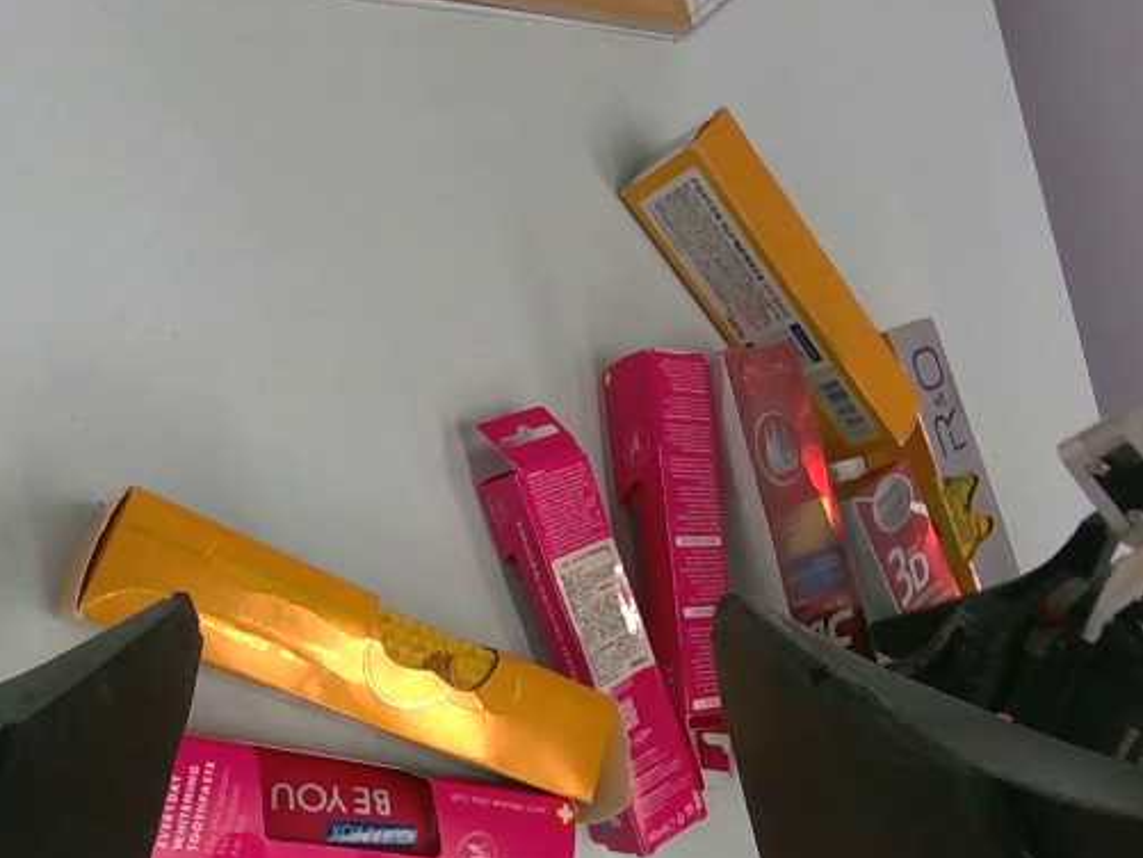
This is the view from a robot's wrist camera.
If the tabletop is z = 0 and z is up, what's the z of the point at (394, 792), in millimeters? 25 millimeters.
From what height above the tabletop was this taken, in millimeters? 306 millimeters.
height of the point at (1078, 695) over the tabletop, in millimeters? 152 millimeters.
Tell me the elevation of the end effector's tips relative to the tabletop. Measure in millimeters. 176 millimeters.
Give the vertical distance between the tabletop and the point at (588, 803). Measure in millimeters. 39 millimeters.
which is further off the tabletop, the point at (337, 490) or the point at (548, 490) The point at (548, 490).
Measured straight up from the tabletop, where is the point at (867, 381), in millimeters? 48 millimeters.
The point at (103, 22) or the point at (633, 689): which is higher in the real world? The point at (633, 689).
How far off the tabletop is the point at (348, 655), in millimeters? 50 millimeters.
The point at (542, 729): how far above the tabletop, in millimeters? 49 millimeters.
